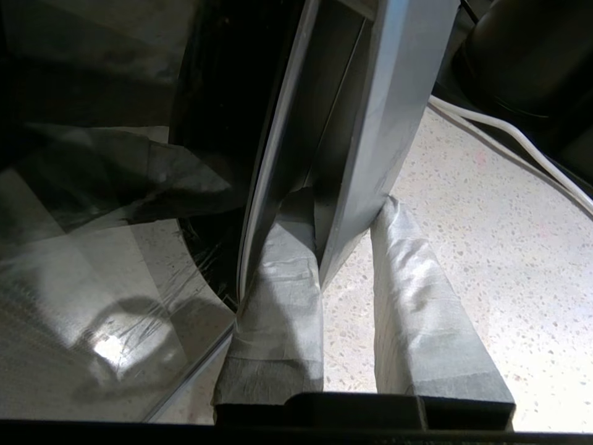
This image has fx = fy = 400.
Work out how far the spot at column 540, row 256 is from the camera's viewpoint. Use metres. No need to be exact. 0.33 m
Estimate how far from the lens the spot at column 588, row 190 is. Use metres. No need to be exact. 0.36 m
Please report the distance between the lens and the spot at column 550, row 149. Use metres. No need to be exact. 0.38 m
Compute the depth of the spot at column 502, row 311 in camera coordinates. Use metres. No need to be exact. 0.30 m
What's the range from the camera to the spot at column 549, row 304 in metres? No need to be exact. 0.31 m
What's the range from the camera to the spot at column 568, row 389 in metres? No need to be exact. 0.28 m
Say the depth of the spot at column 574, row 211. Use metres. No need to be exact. 0.35 m
